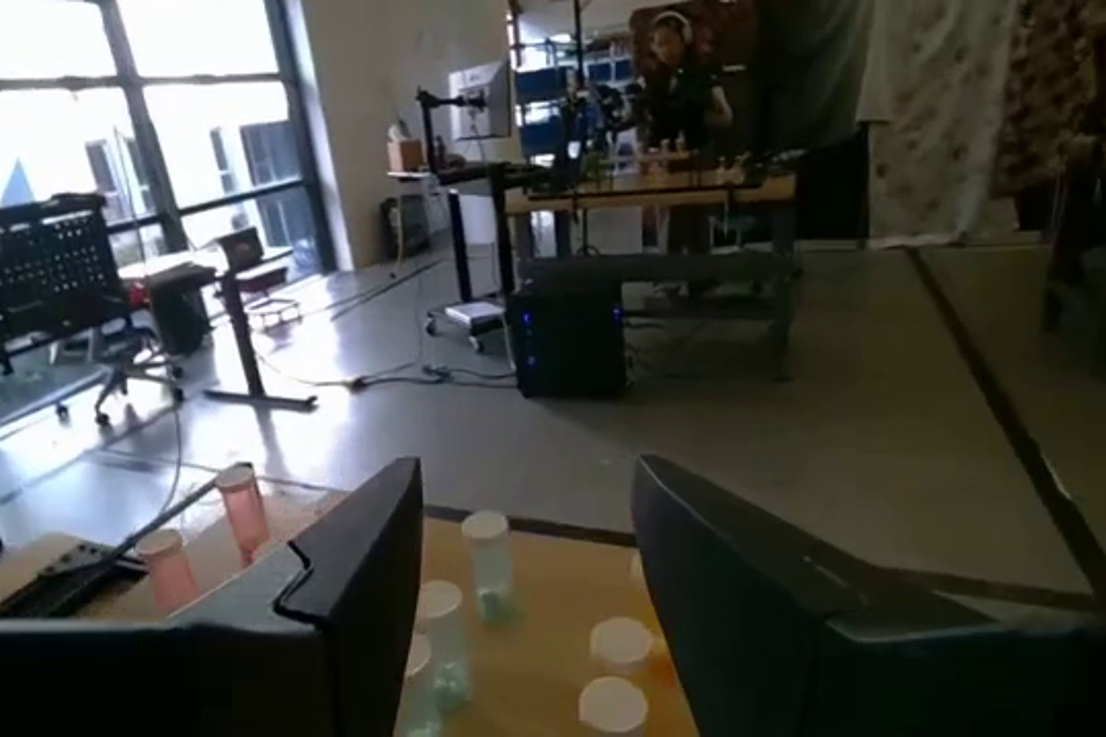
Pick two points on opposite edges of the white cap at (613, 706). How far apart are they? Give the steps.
True size ≈ 2.7 cm
Edges: (579, 706), (647, 706)
Size in the image = 647 - 579 = 68 px
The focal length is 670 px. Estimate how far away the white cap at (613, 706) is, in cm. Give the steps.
Depth = focal length × true size / size in the image = 670 × 2.7 / 68 = 26.6 cm
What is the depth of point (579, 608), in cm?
40.3
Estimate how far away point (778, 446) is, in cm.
242.7
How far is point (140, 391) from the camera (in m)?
3.815
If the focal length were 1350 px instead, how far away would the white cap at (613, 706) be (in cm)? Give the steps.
Depth = focal length × true size / size in the image = 1350 × 2.7 / 68 = 53.6 cm
